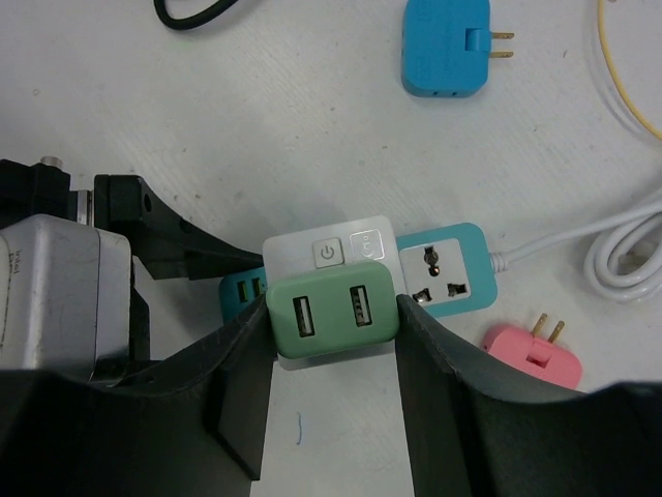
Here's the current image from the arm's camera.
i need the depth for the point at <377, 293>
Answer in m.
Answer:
It's roughly 0.127 meters from the lens.
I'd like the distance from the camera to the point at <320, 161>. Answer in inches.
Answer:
Roughly 11.0 inches from the viewpoint.
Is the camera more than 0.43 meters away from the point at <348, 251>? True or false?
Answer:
False.
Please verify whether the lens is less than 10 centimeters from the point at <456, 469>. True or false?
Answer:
True.
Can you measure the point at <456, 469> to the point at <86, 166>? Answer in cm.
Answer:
Estimated: 30.6 centimeters.
